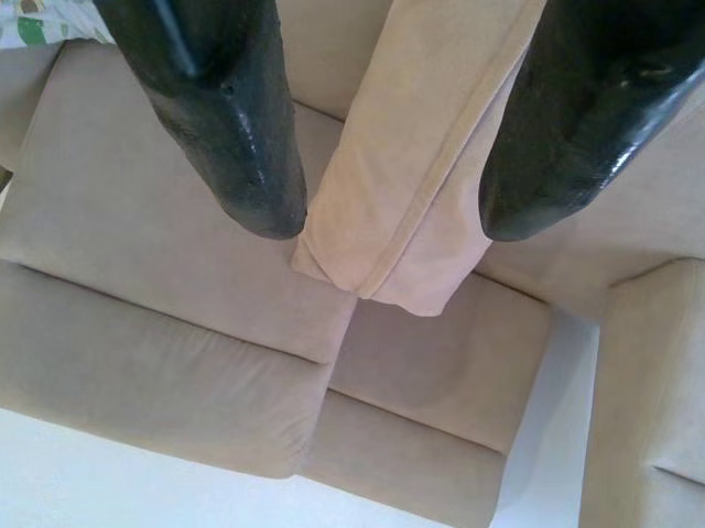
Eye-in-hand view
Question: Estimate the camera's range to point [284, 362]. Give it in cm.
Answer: About 72.1 cm.

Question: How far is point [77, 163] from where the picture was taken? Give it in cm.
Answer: The depth is 66.7 cm.

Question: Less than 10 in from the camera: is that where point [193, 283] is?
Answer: no

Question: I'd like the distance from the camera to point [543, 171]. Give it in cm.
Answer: I'd say 7.2 cm.

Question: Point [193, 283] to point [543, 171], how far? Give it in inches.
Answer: Somewhere around 27.1 in.

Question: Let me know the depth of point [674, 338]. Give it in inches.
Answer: Point [674, 338] sits about 33.2 in away.

